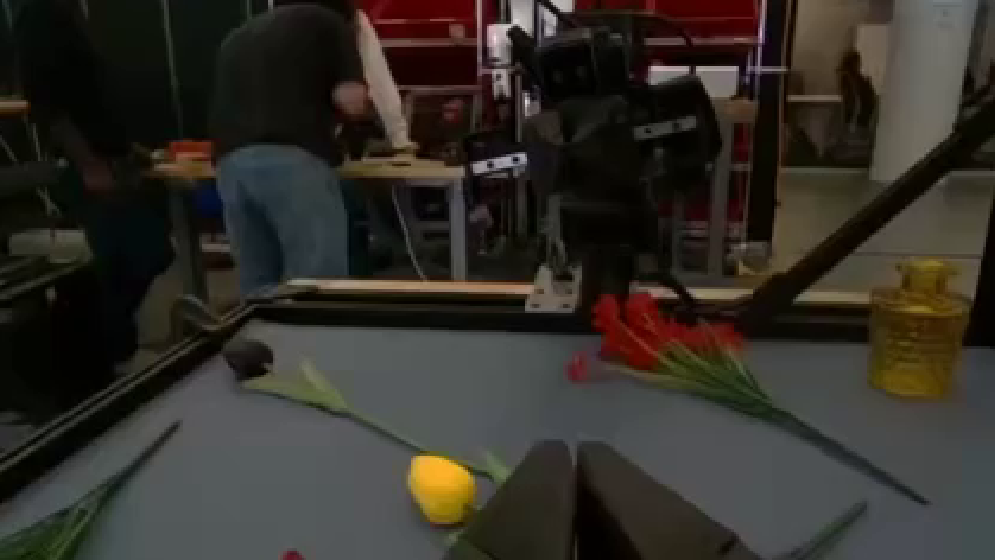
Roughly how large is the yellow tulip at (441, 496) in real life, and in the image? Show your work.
Actual size ≈ 3.8 cm
Endpoints: (441, 456), (441, 523)
Size in the image = 523 − 456 = 67 px
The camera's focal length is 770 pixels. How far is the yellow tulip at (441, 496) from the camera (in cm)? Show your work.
Distance from the camera = focal length × actual size / size in the image = 770 × 3.8 / 67 = 43.7 cm
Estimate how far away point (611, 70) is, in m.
0.583
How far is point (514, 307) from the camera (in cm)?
80.1
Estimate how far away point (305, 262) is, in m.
2.162
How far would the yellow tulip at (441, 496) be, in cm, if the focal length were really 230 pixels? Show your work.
Distance from the camera = focal length × actual size / size in the image = 230 × 3.8 / 67 = 13.0 cm
